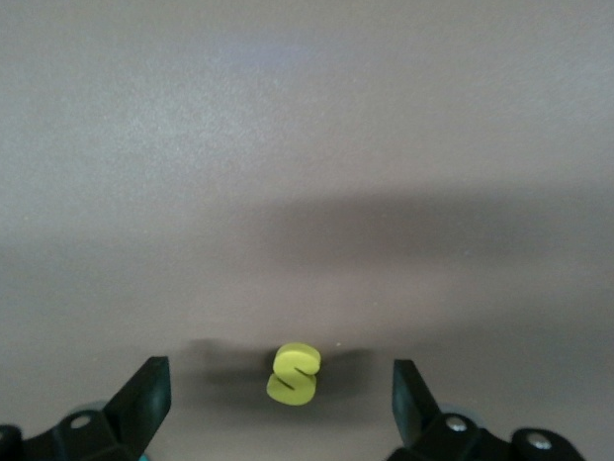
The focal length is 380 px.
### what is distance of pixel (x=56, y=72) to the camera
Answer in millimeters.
152

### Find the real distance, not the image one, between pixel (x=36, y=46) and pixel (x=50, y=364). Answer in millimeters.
135

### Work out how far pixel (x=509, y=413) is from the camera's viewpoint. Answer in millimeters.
163

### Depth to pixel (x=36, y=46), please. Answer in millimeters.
151

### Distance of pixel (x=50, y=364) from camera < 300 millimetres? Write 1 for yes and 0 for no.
1

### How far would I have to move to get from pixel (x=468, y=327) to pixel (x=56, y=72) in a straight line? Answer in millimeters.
197

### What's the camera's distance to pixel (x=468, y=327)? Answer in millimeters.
159

